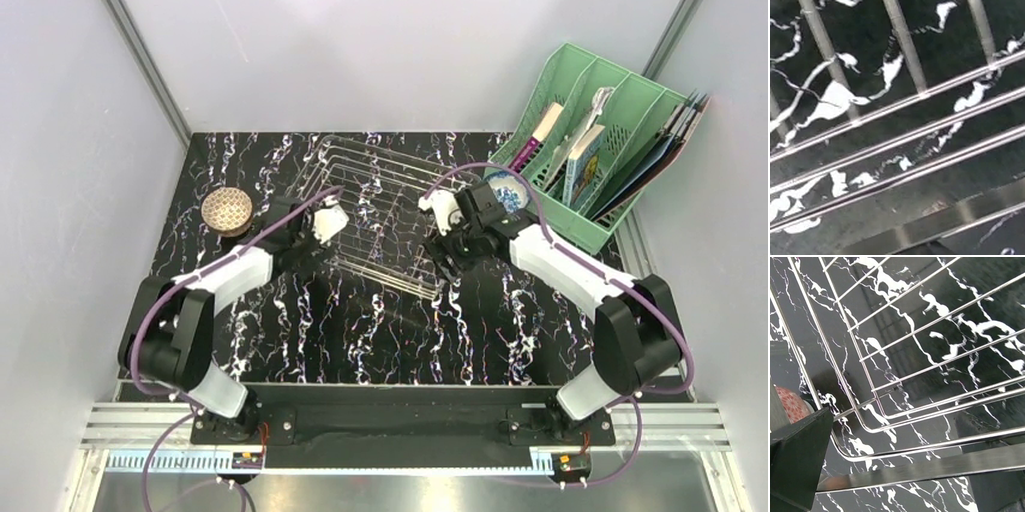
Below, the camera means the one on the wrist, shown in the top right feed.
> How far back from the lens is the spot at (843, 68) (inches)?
9.0
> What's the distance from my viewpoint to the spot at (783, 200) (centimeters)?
23.5
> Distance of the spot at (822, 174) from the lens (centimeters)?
23.6
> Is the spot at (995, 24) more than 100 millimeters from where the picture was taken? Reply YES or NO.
YES.
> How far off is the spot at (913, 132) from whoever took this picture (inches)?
9.4
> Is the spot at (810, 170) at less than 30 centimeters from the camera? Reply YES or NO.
YES.
